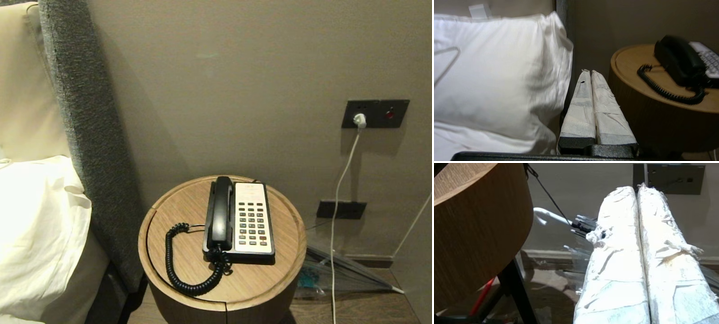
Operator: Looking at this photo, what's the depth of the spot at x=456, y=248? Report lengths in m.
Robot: 0.400 m.
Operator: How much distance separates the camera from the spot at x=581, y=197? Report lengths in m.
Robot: 0.846 m.
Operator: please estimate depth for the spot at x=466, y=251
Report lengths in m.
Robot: 0.415 m.
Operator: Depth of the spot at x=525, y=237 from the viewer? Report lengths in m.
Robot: 0.512 m.
